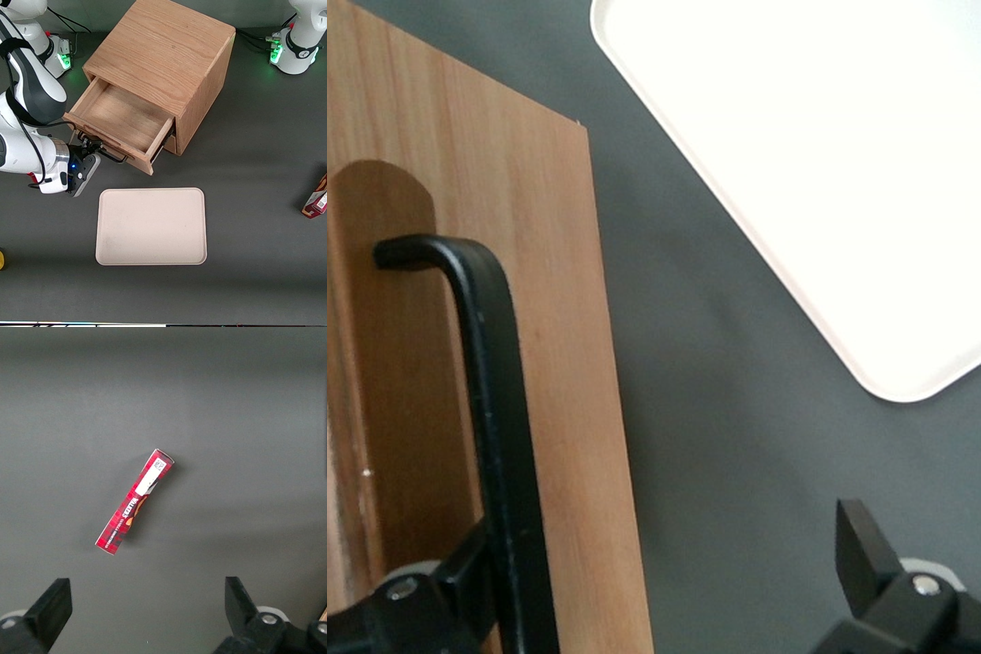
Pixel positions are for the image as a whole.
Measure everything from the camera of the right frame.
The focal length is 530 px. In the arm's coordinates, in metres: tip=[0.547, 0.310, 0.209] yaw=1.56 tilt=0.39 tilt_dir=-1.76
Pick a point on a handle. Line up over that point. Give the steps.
Handle: at (497, 409)
Going straight down, the gripper lands at: (821, 382)
Error right in the image ≈ -0.020 m
Error up in the image ≈ 0.039 m, ignoring height (the point only appears below the landing spot because of the viewpoint)
Image right, in the arm's axes = (cos(yaw), sin(yaw)) = (cos(1.56), sin(1.56)) = (0.011, 1.000)
Image up, in the arm's axes = (-sin(yaw), cos(yaw)) = (-1.000, 0.011)
Move = error right × image right + error up × image up = -0.020 × (0.011, 1.000) + 0.039 × (-1.000, 0.011) = (-0.039, -0.020) m
Goal = tip + move = (0.547, 0.310) + (-0.039, -0.020) = (0.508, 0.290) m
Length of the move = √((-0.039)² + (-0.020)²) = 0.044 m
Already lined up (within 0.02 m)? 0.044 ≥ 0.02, so no
